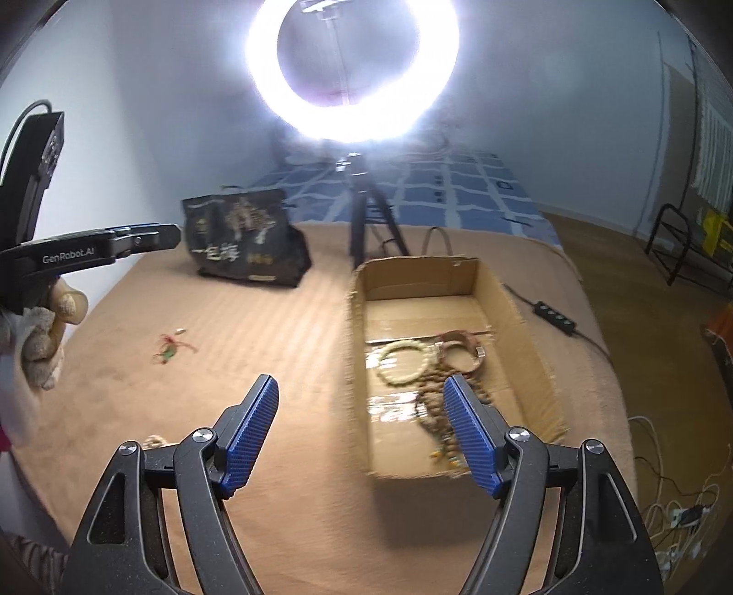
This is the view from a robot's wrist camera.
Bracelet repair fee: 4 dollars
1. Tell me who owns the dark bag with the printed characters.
The photo can't show who owns the bag.
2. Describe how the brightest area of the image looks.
The ring light at the top is overexposed, glowing bright white against a dimmer room.
3. How much extra depth does the spot located at (460, 347) have over the spot at (228, 431) in cm? Digits only.
23.5
4. Are the camera and the spot at (298, 542) separated by more than 30 centimeters? True or false?
false
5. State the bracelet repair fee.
4 dollars
6. How far apart, point to point, are the spot located at (460, 347) and the cardboard box located at (523, 332) in cm? Digits only.
7.9
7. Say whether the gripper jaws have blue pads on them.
Yes, they do.
8. How far does the cardboard box located at (523, 332) lie from the point of view of this shot in cm? Digits only.
25.2
